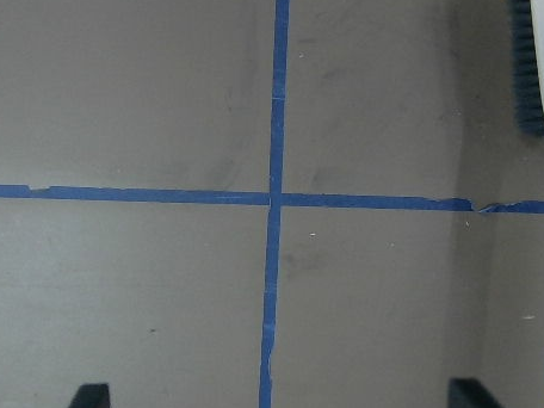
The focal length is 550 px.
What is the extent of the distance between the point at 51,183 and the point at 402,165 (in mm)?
272

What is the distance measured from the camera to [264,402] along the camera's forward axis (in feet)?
1.504

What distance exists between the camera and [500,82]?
0.428m

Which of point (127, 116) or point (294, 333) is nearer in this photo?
point (127, 116)

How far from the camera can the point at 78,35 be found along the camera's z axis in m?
0.400

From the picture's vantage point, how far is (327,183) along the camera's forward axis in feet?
1.417

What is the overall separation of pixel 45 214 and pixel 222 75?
0.174 meters

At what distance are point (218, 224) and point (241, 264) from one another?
0.120 feet

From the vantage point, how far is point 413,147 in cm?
43.2

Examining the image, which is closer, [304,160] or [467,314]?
[304,160]

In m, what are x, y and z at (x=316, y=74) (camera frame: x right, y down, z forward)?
(0.034, -0.098, 0.418)

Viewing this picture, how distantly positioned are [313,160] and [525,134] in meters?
0.165

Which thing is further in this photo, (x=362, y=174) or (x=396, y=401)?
(x=396, y=401)

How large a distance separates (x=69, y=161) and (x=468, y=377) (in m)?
0.365

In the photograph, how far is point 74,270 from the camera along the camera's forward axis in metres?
0.430

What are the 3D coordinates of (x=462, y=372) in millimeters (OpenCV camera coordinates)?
(155, 138, 465)

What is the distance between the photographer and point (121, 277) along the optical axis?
433 millimetres

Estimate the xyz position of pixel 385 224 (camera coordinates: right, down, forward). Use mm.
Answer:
(89, 16, 441)

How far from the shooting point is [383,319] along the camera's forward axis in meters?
0.453

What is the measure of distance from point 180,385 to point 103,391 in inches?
13.04

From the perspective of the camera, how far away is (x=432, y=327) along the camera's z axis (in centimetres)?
45.7
